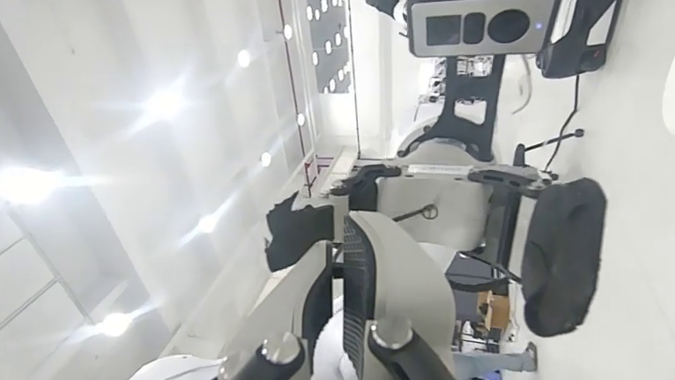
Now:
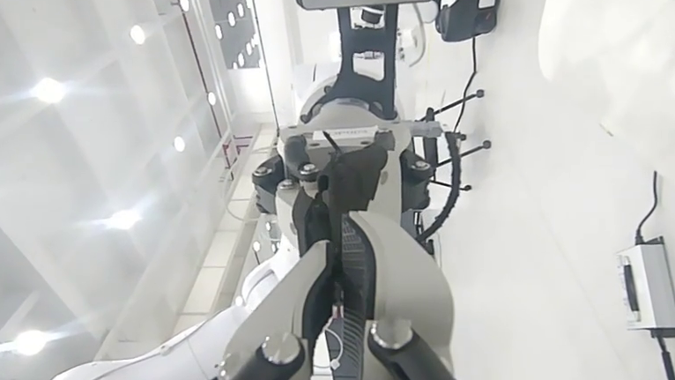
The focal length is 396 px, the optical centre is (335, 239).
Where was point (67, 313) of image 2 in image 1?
[149, 302]
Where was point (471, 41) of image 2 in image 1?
[574, 79]
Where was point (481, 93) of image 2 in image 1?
[580, 132]
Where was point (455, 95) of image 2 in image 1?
[550, 133]
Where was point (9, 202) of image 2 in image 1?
[118, 198]
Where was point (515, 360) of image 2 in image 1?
out of view
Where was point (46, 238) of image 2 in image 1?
[142, 233]
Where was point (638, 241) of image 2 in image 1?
out of view
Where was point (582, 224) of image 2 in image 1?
out of view
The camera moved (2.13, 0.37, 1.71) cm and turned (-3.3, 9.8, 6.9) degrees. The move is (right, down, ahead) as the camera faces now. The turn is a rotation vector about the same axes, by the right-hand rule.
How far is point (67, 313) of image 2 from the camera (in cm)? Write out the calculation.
In image 1: (149, 302)
Lens distortion: small
Corrected for the turn = (149, 302) rotated by (3.3, -9.8, -6.9) degrees = (70, 312)
Shift in x = 70 − 67 = 3 px, too small to triangulate
Estimated depth ≈ 466.5 cm
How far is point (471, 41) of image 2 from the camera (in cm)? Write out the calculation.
In image 1: (574, 79)
Lens distortion: small
Corrected for the turn = (574, 79) rotated by (3.3, -9.8, -6.9) degrees = (474, 43)
Shift in x = 474 − 471 = 3 px, too small to triangulate
Estimated depth ≈ 303.8 cm
